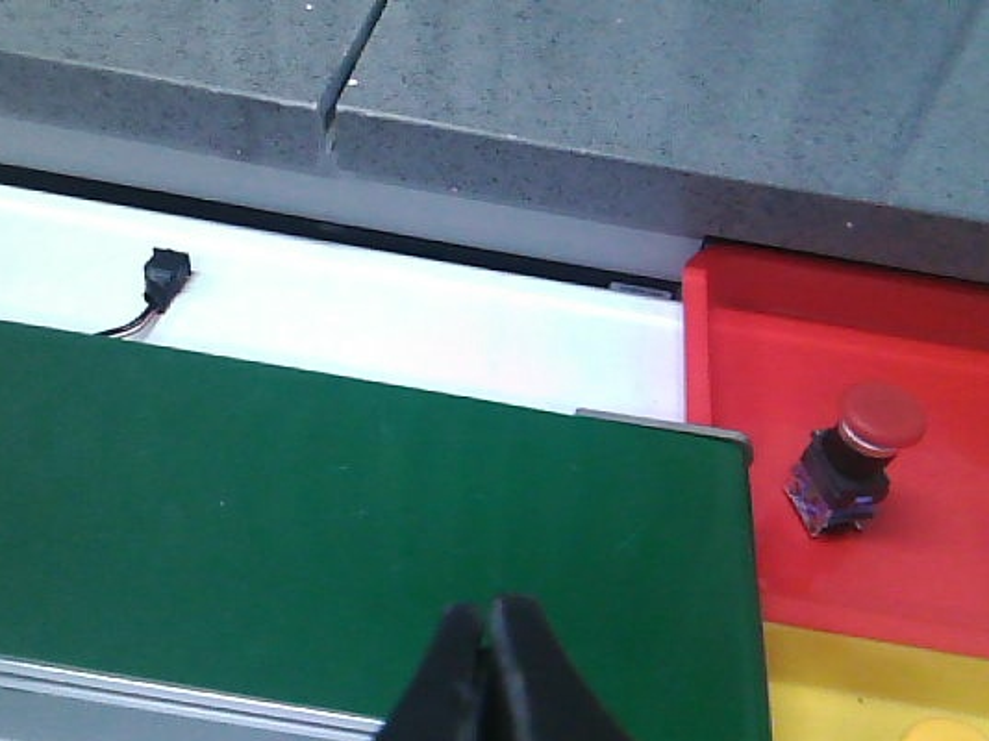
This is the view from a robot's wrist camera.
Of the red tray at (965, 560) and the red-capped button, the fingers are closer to the red-capped button.
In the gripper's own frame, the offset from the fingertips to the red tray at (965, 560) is 229 mm to the right, 142 mm down and 283 mm forward.
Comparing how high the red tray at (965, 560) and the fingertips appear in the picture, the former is higher.
